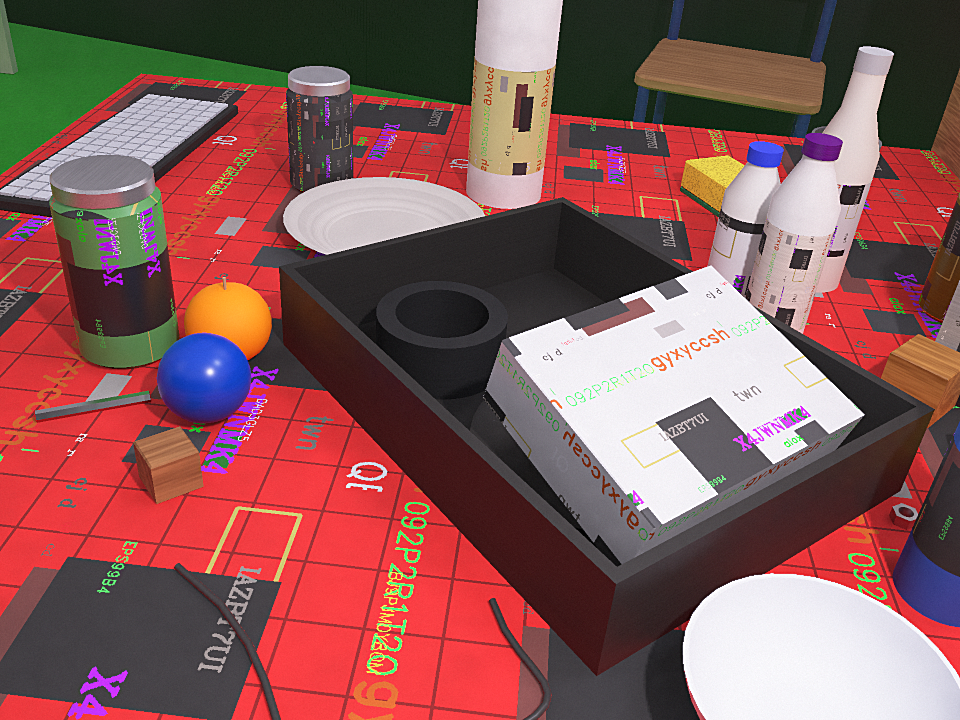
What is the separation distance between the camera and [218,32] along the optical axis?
355.5cm

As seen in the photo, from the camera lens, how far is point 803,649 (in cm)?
53.4

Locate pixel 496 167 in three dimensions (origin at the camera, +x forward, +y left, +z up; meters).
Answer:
(1.025, -0.018, 0.213)

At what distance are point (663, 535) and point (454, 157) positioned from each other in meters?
0.73

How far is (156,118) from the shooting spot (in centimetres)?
116.6

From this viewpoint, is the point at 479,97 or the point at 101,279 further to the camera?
the point at 479,97

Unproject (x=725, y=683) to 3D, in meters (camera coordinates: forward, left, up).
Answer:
(0.515, -0.137, -0.180)

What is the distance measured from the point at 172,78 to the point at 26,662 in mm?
1043

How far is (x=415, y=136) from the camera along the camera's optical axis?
1.22 m

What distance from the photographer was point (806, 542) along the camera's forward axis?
2.029 feet

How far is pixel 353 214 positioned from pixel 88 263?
36.3cm

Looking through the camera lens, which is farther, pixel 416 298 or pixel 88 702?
pixel 416 298

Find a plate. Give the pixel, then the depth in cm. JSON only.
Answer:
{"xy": [372, 212], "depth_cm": 100.9}

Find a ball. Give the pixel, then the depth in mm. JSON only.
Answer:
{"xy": [204, 378], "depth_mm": 650}

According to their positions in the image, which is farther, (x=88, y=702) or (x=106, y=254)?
(x=106, y=254)

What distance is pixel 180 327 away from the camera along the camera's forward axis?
79.9cm

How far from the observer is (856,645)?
526mm

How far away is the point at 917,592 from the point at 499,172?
0.62 m

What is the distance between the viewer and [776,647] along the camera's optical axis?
535 mm
